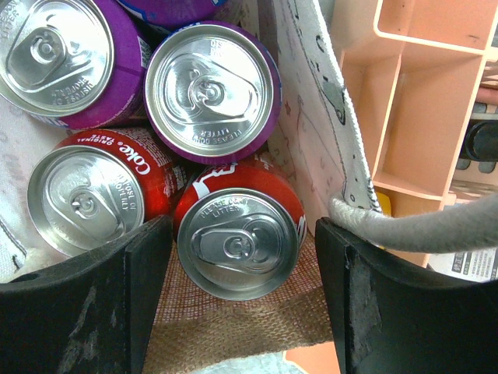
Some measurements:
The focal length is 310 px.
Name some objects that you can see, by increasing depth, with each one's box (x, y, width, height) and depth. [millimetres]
white rope handle: [329, 194, 169, 59], 59 mm
purple soda can: [0, 0, 152, 129], 124 mm
red soda can: [174, 156, 133, 144], 127 mm
purple soda can: [144, 22, 138, 142], 129 mm
red soda can: [28, 128, 159, 128], 132 mm
black cylindrical object: [460, 121, 38, 41], 195 mm
orange plastic organizer: [331, 0, 167, 217], 213 mm

